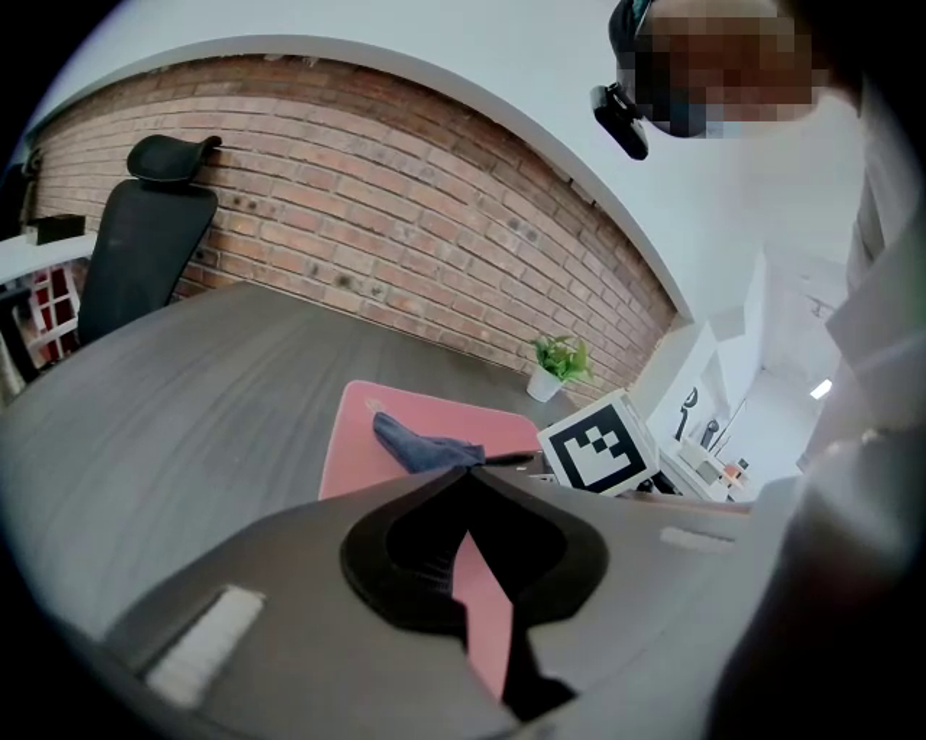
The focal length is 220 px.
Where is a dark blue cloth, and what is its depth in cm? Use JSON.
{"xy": [420, 453], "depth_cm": 23.7}
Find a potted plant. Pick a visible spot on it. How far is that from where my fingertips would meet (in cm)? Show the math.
Where the fingertips would meet: pixel (479, 462), depth ≈ 11.0 cm
Potted plant: pixel (560, 356), depth ≈ 63.9 cm
Forward = object depth − fingertip depth = 63.9 − 11.0 = 52.9 cm
Right of the fingertips ≈ 28.6 cm
Down from the fingertips ≈ -7.2 cm
Straight-line distance = √(forward² + right² + down²) = √(52.9² + 28.6² + (-7.2)²) = 60.6 cm
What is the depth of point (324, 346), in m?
0.39
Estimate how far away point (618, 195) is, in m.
0.48
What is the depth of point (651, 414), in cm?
98.6
